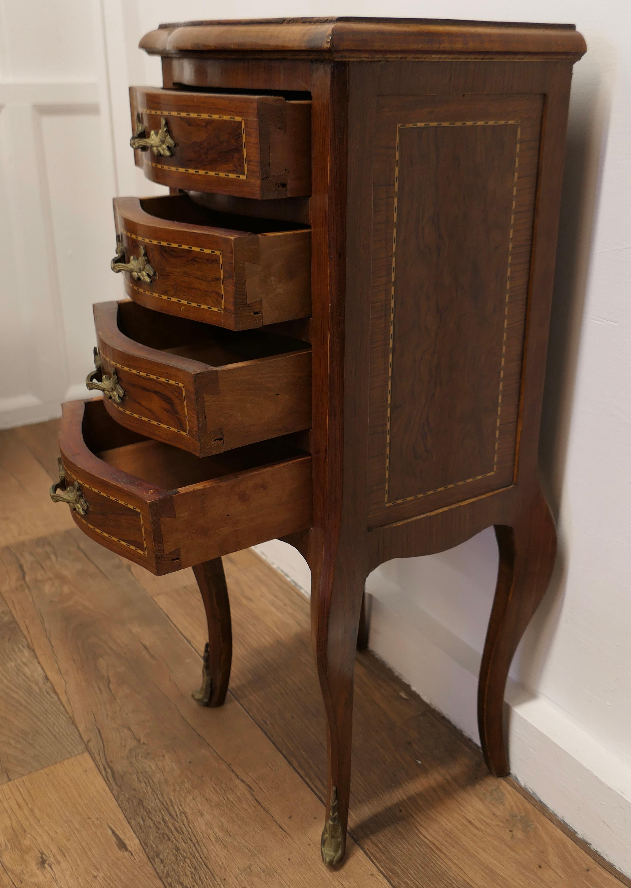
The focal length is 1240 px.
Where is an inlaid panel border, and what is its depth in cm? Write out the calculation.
Position in the image: (392, 293)
Edges: (432, 493), (464, 123)
Span in the image = sqrt((464 - 432)^2 + (493 - 123)^2) = 371 px
Actual span: about 32.7 cm
Depth = focal length * actual span / span in the image = 1240 * 32.7 / 371 = 109.3 cm
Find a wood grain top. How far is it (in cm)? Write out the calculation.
Position in the image: (366, 39)
Edges: (143, 39), (583, 39)
Span in the image = 583 - 143 = 440 px
Actual span: about 36.2 cm
Depth = focal length * actual span / span in the image = 1240 * 36.2 / 440 = 102.0 cm
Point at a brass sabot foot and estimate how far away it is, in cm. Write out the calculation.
Position in the image: (332, 835)
Edges: (331, 866), (334, 786)
Span in the image = sqrt((334 - 331)^2 + (866 - 786)^2) = 80 px
Actual span: about 7.9 cm
Depth = focal length * actual span / span in the image = 1240 * 7.9 / 80 = 122.5 cm
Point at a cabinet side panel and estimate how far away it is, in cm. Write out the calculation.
Position in the image: (447, 297)
Edges: (433, 507), (465, 98)
Span in the image = sqrt((465 - 433)^2 + (507 - 98)^2) = 410 px
Actual span: about 36.9 cm
Depth = focal length * actual span / span in the image = 1240 * 36.9 / 410 = 111.6 cm
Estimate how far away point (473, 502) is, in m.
1.210
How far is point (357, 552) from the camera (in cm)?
113.7
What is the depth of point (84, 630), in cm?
164.3
